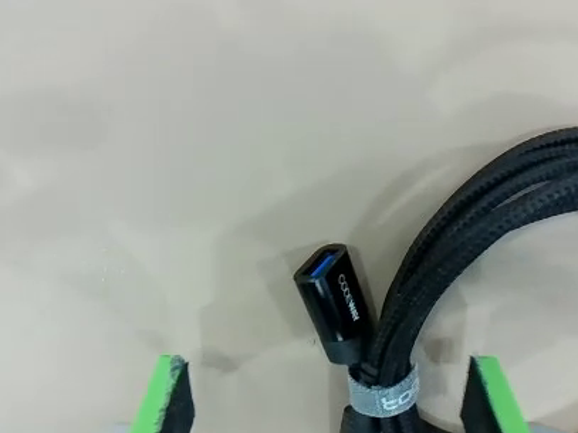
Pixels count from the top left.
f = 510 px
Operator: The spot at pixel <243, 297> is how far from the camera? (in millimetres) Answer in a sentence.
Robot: The camera is separated from the spot at pixel <243, 297> by 151 millimetres.
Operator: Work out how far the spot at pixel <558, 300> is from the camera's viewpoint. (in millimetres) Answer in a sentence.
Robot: From the lens, the spot at pixel <558, 300> is about 144 millimetres away.
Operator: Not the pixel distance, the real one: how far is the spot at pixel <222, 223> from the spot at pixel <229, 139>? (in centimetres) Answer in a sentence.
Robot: Measured in 3D, the distance from the spot at pixel <222, 223> to the spot at pixel <229, 139> is 2.4 centimetres.
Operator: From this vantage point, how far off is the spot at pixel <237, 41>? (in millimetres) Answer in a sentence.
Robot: The spot at pixel <237, 41> is at a depth of 130 millimetres.
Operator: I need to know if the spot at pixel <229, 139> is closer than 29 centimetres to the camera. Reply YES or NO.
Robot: YES
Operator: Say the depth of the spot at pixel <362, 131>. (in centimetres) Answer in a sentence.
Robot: The camera is separated from the spot at pixel <362, 131> by 13.5 centimetres.
